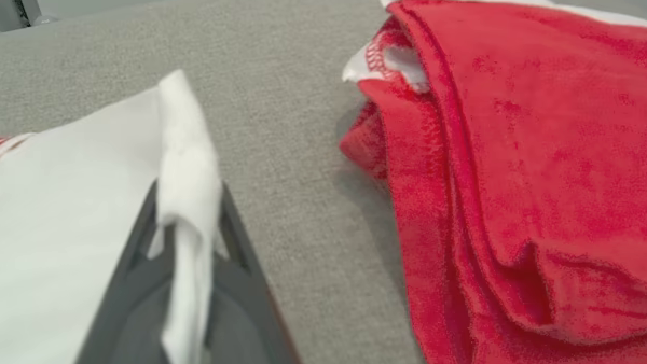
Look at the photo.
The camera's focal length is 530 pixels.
Query: Figure out whether the point at (278, 165) or the point at (19, 15) is nearer the camera. Answer in JSON.
Result: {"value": "point at (278, 165)"}
Query: What distance is there between the point at (342, 145) and the point at (343, 354), in inches? Answer in JSON.
Result: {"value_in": 2.7}
Query: i need the depth for the point at (342, 145)
(Unit: inches) Answer in JSON.
Result: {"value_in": 7.3}
Query: Which is closer to where the photo was taken from, the point at (465, 0) or the point at (343, 354)? Answer in JSON.
Result: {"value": "point at (343, 354)"}
Query: How far are the point at (140, 0) and the point at (421, 91) from each other, in inches? Answer in JSON.
Result: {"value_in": 20.3}
Query: The point at (140, 0) farther than the point at (421, 91) by, in inches? Answer in JSON.
Result: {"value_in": 16.2}
Query: How far off is the point at (19, 15) from the point at (278, 165), in inches? Answer in JSON.
Result: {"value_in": 20.7}
